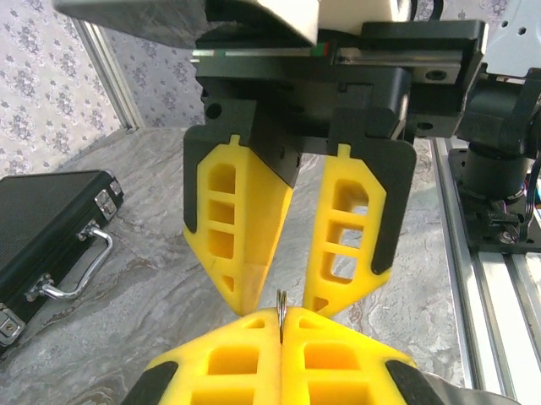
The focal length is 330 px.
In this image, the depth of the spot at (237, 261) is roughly 11.7 cm.
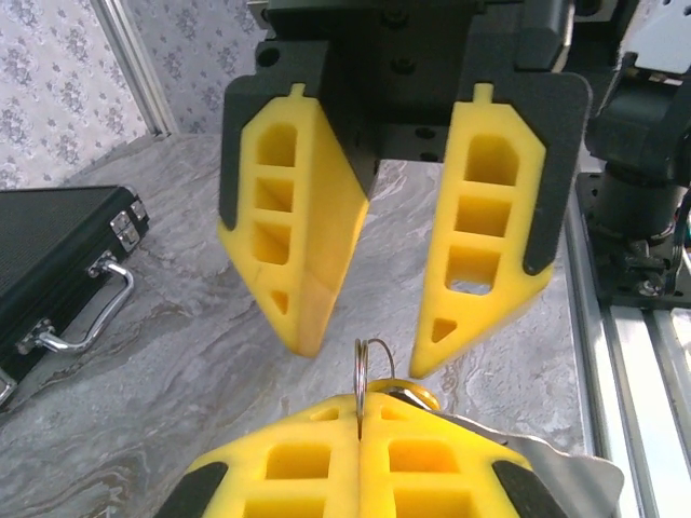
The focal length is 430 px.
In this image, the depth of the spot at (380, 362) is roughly 32.5 cm.
